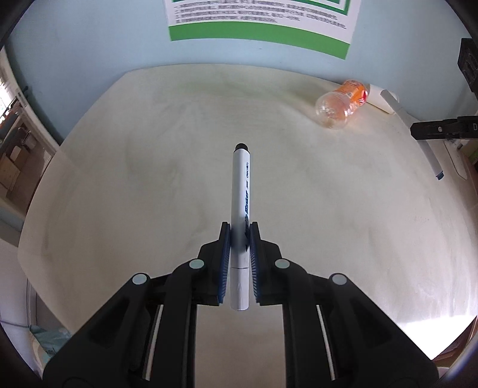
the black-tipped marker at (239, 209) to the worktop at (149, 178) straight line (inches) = 7.0
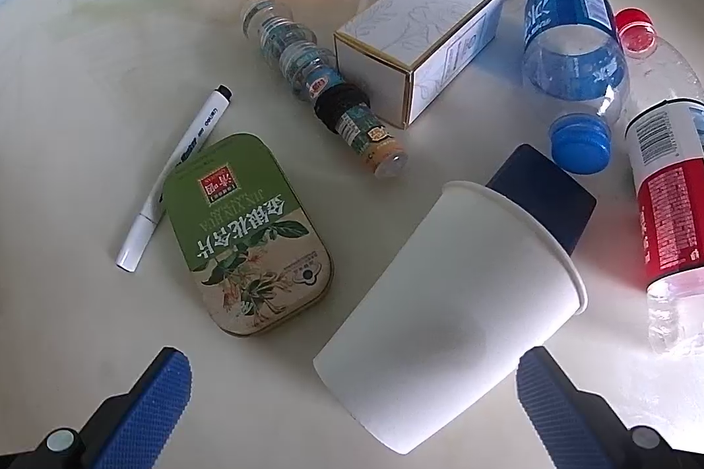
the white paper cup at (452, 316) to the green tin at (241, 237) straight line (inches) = 3.8
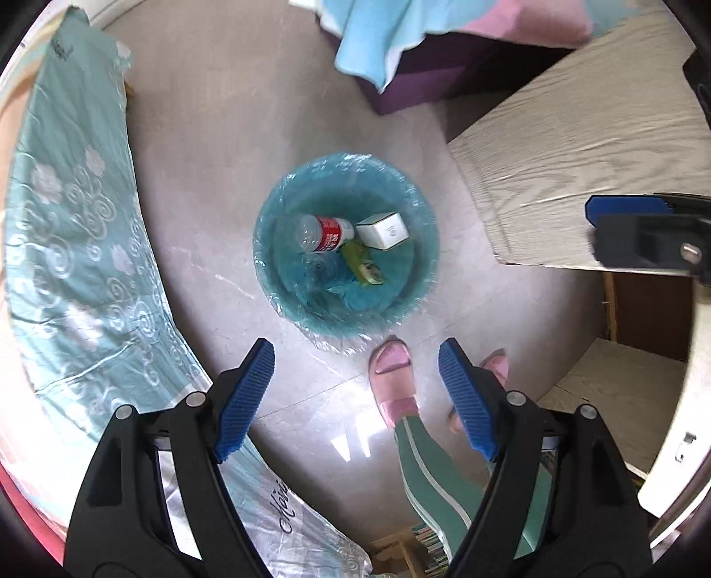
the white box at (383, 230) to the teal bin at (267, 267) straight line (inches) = 7.2
